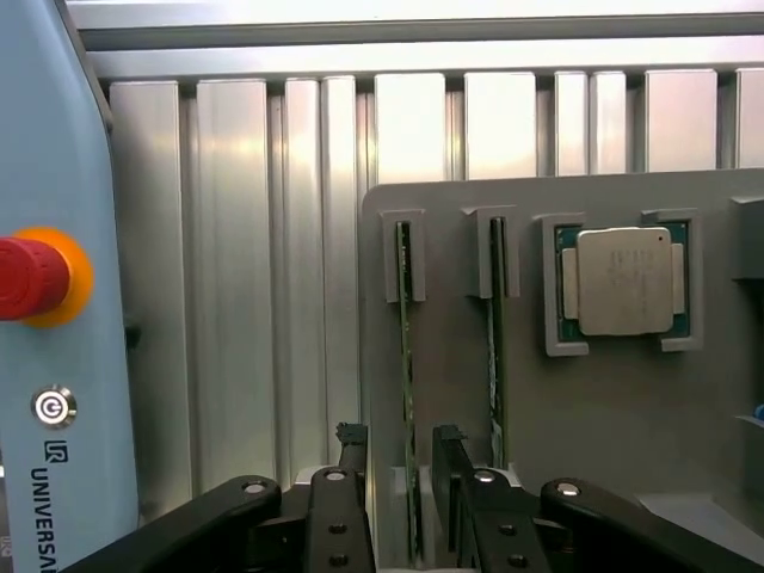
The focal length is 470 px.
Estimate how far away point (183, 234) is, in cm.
21.0
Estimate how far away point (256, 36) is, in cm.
20.8
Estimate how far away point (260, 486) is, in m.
0.100
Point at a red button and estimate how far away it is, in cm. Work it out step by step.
Pixel: (36, 277)
Opposite edges: (35, 240), (35, 315)
Size in the image = 315 − 240 = 75 px
True size ≈ 2.6 cm
Distance from the camera = focal length × true size ÷ size in the image = 470 × 2.6 ÷ 75 = 16.3 cm
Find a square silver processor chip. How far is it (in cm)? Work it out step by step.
Pixel: (624, 263)
Opposite edges: (623, 228), (626, 334)
Size in the image = √((626 − 623)² + (334 − 228)²) = 106 px
True size ≈ 4.3 cm
Distance from the camera = focal length × true size ÷ size in the image = 470 × 4.3 ÷ 106 = 19.1 cm
